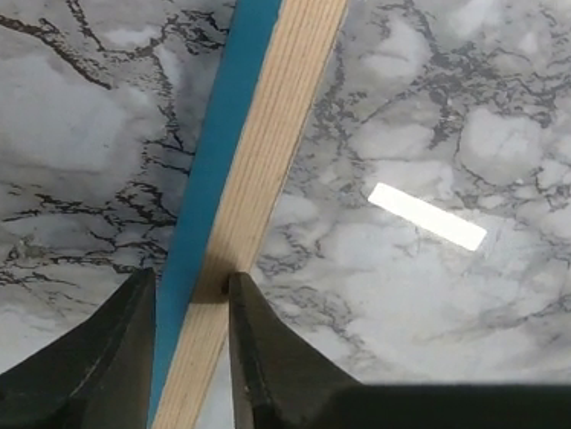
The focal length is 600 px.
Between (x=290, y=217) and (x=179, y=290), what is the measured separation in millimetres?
41

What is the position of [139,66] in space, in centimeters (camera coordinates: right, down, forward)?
(-3.2, -3.3, 13.0)

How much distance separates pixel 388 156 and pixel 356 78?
29 mm

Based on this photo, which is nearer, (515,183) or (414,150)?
(414,150)

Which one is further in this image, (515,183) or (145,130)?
(515,183)

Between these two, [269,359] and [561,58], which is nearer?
[269,359]

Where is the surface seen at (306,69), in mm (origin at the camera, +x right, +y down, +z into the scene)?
(4, -32, 133)

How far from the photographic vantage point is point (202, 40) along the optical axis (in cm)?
13.3

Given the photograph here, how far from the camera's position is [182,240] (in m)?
0.150

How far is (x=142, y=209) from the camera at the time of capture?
0.493ft

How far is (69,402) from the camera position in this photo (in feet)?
0.229

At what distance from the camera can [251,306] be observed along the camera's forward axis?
0.117m

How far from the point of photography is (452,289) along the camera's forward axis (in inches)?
8.89

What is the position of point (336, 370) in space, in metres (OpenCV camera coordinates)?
(0.007, 0.022, 0.087)

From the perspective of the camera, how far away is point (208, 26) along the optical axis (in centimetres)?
13.2

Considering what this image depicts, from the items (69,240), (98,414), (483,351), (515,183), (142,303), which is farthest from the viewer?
(483,351)

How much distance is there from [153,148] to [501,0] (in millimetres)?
100

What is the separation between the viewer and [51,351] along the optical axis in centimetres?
9.0

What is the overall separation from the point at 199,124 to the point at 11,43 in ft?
0.153

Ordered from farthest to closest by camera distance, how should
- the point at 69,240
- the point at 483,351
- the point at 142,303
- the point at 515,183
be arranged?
the point at 483,351 → the point at 515,183 → the point at 69,240 → the point at 142,303

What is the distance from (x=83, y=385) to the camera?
7.7 cm

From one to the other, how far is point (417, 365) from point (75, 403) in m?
0.194
